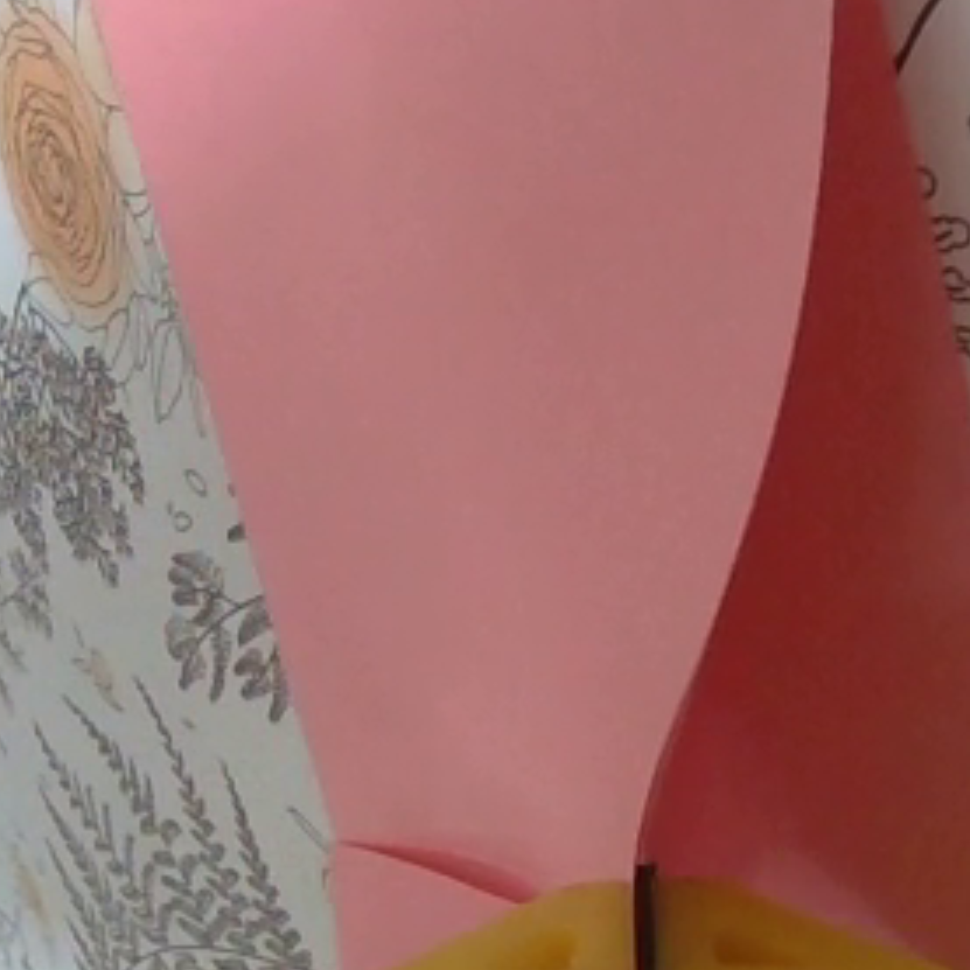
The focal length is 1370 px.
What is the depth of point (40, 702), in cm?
26.7
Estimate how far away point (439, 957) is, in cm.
7.8
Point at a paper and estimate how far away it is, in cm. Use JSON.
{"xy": [513, 96], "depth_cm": 10.4}
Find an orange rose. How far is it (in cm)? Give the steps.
Position in the image: (50, 120)
Endpoints: (31, 5), (81, 306)
Size in pixels = √((81 − 31)² + (306 − 5)²) = 305 px
Physical size ≈ 4.0 cm
Depth = focal length × physical size / size in pixels = 1370 × 4.0 / 305 = 18.0 cm
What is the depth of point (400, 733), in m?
0.148
